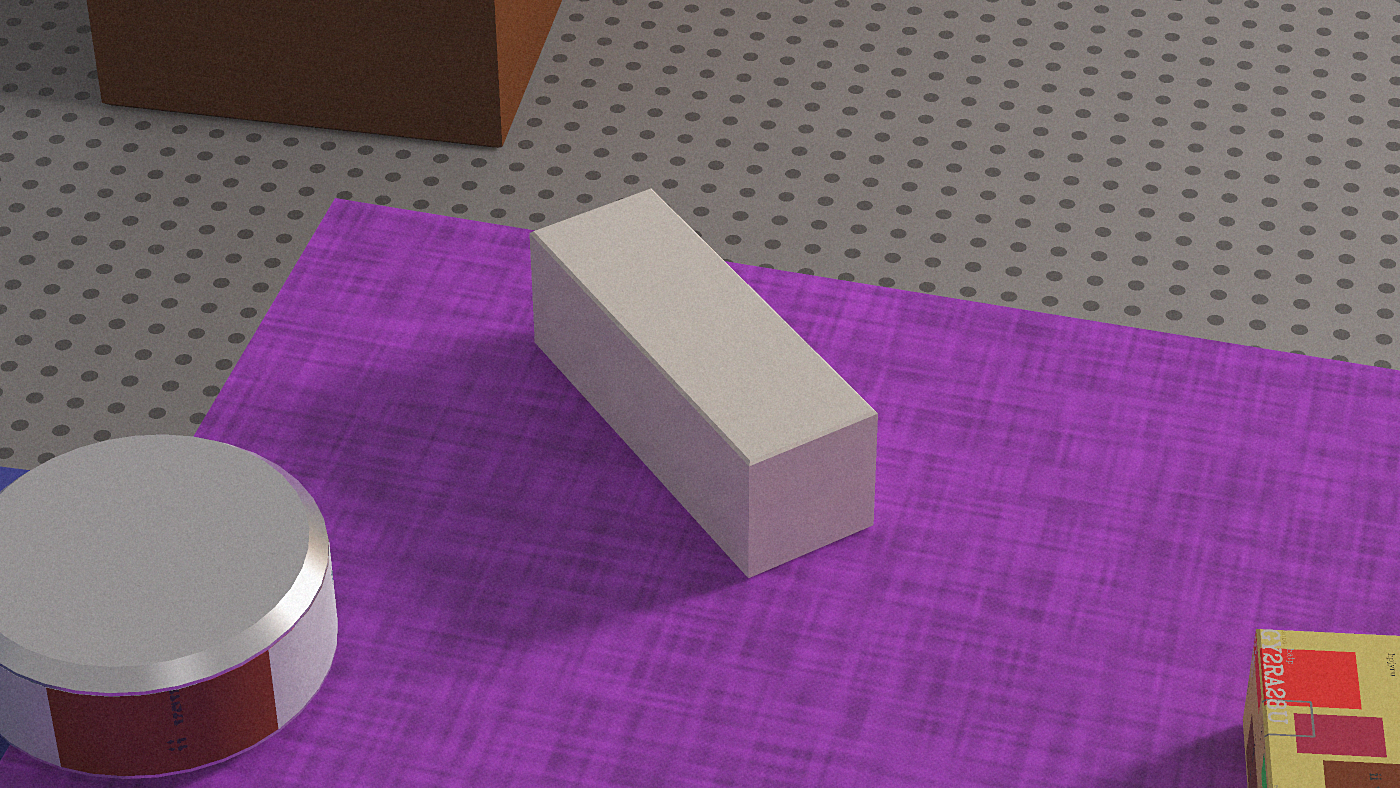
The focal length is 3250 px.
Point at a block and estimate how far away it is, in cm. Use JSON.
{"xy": [704, 381], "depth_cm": 77.3}
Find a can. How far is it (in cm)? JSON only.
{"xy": [159, 606], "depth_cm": 71.8}
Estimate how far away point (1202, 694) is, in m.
0.74
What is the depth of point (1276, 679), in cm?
70.6
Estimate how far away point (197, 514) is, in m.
0.74
